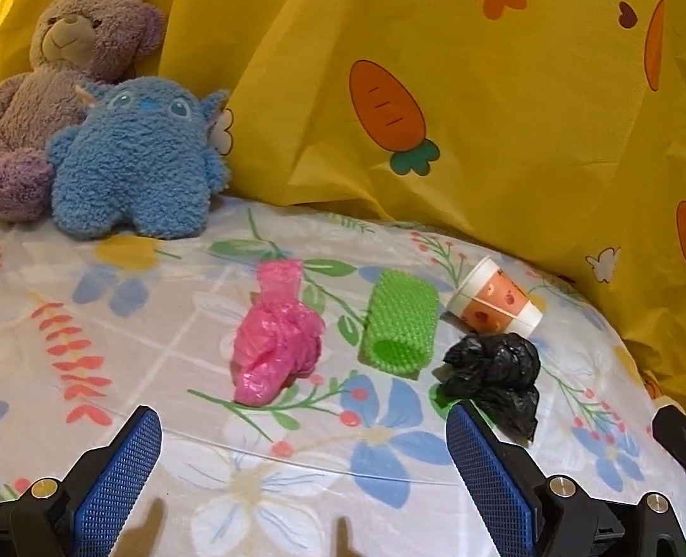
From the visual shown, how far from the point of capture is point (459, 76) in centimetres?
41.3

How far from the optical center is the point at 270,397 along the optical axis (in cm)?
22.7

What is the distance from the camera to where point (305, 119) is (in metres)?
0.364

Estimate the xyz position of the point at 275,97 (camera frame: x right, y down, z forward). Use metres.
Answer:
(-0.063, -0.185, 0.355)

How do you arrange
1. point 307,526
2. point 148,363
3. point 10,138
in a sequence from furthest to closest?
point 10,138
point 148,363
point 307,526

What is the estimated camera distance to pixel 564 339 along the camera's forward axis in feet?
1.274

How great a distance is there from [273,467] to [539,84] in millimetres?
457

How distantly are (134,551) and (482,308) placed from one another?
32.2 cm

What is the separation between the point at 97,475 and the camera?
0.067 meters

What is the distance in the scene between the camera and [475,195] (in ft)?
1.555

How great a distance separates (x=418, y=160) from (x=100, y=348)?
42.7 cm

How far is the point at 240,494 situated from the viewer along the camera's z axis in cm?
17.2

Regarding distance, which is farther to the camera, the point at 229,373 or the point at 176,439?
the point at 229,373

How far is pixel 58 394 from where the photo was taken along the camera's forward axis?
0.179 metres

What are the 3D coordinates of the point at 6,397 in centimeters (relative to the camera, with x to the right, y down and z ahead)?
(-20.4, 6.9, 15.9)

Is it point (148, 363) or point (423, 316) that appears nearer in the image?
point (148, 363)

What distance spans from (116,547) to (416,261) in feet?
1.295

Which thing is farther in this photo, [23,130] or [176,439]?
[23,130]

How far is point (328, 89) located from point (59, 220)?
31.3 centimetres

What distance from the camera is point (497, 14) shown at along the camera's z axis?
1.177 ft

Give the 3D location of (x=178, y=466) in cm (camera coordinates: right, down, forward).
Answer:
(-8.6, 10.0, 17.4)

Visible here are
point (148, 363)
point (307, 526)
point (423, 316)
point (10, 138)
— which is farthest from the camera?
point (10, 138)

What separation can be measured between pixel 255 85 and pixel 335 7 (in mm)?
117
